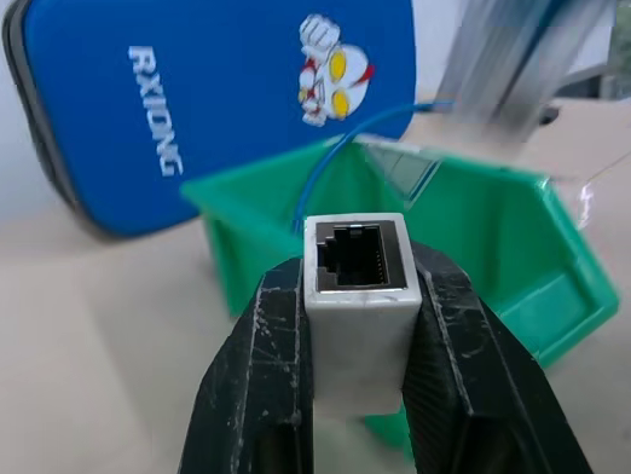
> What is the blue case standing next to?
The blue case is next to a green plastic container.
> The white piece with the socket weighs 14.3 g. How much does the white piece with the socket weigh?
14.3 g
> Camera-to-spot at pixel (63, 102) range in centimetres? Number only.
31.3
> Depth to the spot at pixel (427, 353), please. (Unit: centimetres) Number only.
6.8
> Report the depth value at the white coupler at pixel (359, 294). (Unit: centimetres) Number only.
7.3
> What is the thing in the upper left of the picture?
A blue case with a cartoon figure
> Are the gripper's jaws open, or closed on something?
Closed on something
